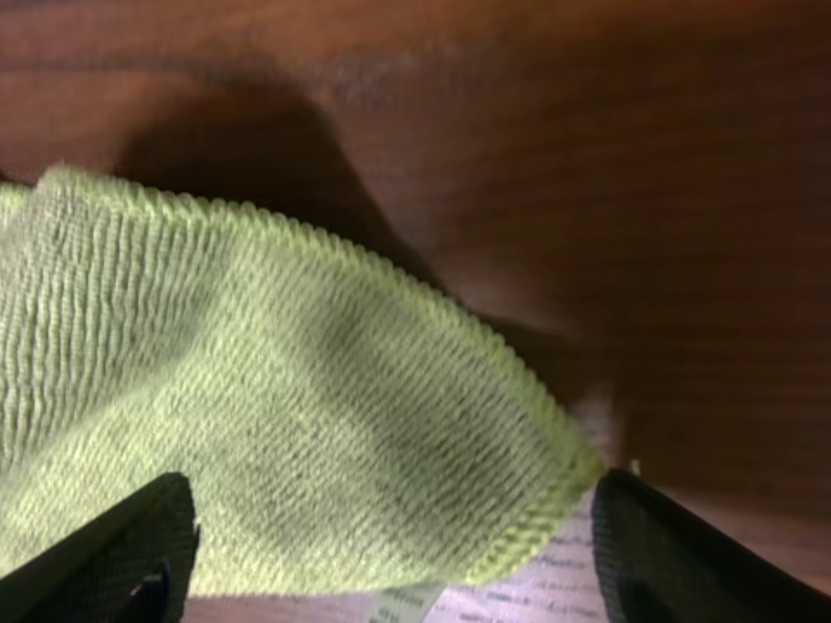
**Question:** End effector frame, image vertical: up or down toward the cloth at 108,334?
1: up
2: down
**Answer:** 1

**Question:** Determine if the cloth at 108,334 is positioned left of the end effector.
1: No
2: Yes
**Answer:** 2

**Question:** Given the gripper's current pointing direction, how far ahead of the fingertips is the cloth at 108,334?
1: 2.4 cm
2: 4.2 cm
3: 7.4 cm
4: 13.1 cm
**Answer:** 1

